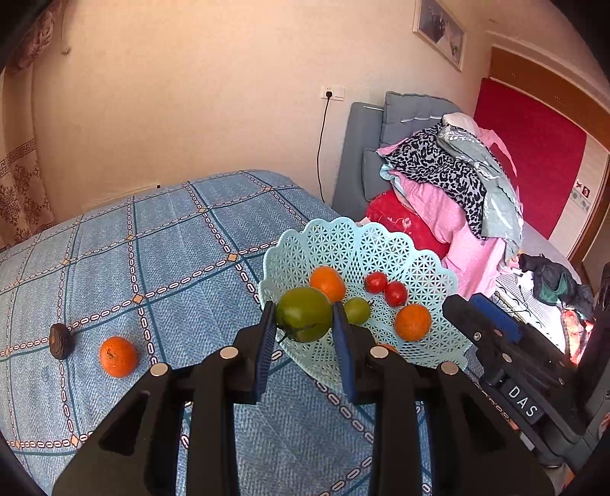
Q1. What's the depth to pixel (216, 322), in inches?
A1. approximately 8.5 in

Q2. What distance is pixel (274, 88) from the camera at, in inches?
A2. approximately 37.8 in

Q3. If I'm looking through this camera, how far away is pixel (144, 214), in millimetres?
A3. approximately 337 mm

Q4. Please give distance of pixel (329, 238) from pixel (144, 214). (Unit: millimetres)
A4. approximately 315 mm

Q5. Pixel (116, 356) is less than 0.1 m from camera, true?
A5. no

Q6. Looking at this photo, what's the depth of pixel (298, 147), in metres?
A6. approximately 1.264 m

